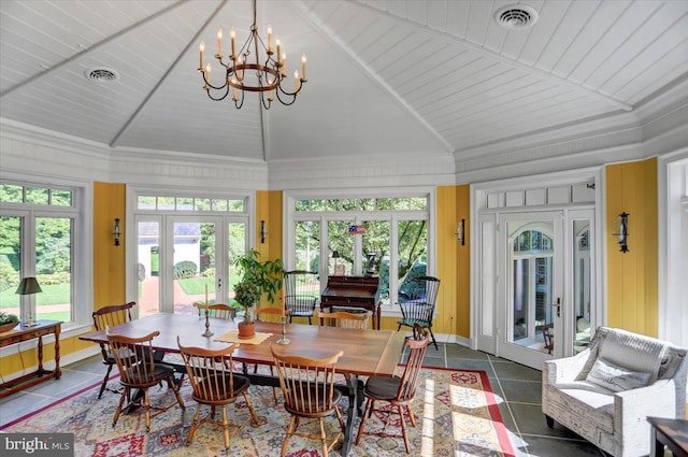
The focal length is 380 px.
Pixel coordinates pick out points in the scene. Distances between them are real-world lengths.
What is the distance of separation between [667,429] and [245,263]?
17.5ft

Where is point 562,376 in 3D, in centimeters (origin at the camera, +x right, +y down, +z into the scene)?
(200, 135, 348)

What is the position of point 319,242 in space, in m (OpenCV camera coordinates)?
(-0.43, 0.25, 6.70)

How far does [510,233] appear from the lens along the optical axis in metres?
5.31

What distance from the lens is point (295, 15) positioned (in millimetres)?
3566

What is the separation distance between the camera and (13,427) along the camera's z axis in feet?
11.3

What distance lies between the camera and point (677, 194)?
352 cm

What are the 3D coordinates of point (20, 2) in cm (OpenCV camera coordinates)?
(-250, -175, 296)

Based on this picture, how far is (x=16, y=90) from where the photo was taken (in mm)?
4020

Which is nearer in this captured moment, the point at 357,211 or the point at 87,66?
the point at 87,66

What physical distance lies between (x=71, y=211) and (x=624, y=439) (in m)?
6.65

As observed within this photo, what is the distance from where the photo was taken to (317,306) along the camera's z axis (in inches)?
263

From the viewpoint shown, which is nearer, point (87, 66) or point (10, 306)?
point (87, 66)

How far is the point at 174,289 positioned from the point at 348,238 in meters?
2.99

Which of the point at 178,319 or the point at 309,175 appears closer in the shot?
the point at 178,319

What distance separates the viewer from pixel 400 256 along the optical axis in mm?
6363

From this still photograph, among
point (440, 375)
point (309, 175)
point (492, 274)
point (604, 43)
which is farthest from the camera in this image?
point (309, 175)

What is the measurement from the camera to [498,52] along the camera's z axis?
11.4ft

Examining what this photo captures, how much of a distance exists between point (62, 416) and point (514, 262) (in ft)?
17.9

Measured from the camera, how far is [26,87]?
13.2 ft

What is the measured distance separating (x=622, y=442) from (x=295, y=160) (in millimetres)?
5538

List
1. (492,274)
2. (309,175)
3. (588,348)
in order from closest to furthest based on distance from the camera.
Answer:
1. (588,348)
2. (492,274)
3. (309,175)

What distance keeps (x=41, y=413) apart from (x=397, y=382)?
347 cm
